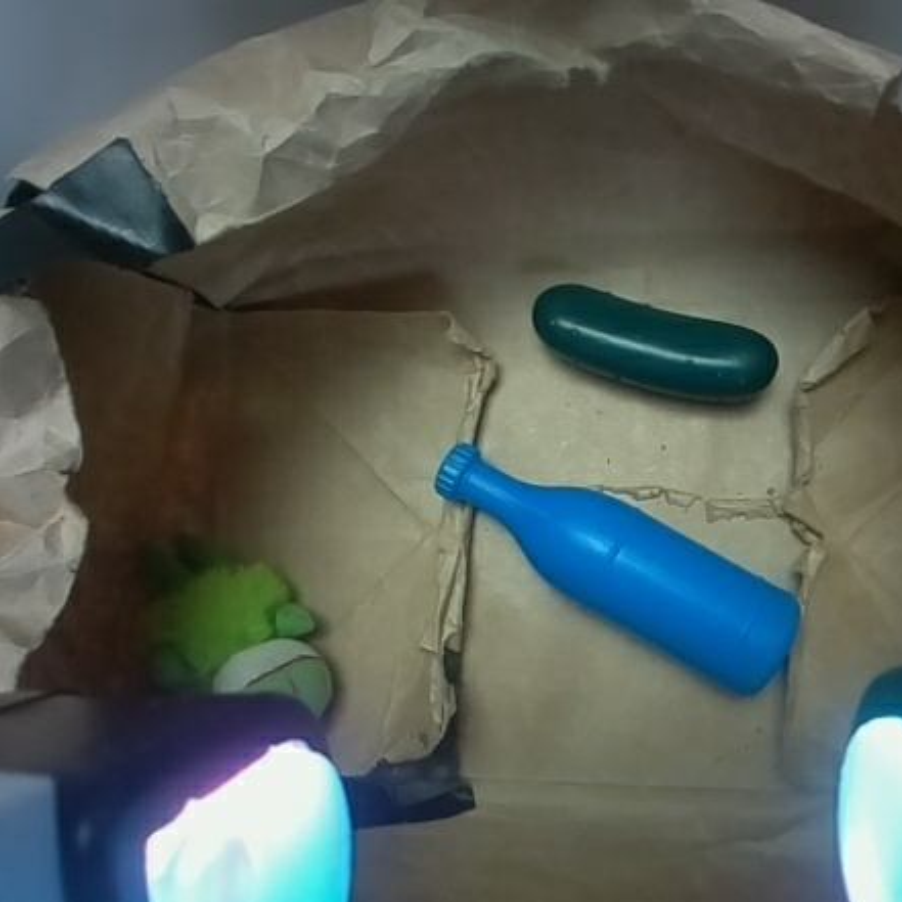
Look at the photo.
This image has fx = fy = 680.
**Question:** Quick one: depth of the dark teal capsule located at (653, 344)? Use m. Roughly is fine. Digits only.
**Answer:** 0.19

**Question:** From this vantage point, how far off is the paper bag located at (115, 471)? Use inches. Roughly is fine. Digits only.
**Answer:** 7

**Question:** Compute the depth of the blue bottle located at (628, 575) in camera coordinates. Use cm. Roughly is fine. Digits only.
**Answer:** 18

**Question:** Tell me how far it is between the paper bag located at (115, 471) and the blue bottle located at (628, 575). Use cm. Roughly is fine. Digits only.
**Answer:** 15

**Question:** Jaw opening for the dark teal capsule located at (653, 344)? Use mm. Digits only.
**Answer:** 23

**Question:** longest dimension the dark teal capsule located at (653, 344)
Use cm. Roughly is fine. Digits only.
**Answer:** 7

